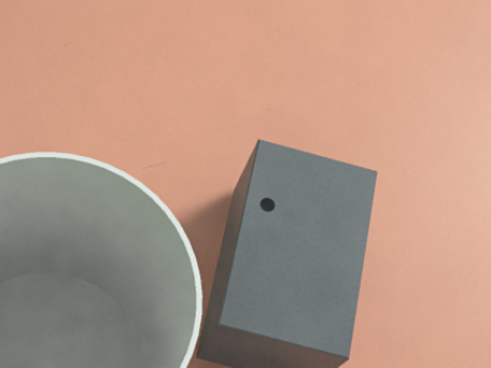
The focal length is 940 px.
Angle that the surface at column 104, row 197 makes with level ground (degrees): 89
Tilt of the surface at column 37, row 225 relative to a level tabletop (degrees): 87
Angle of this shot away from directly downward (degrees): 26
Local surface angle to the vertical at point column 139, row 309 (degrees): 6
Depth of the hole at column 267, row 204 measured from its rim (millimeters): 4
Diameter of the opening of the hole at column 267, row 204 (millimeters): 5
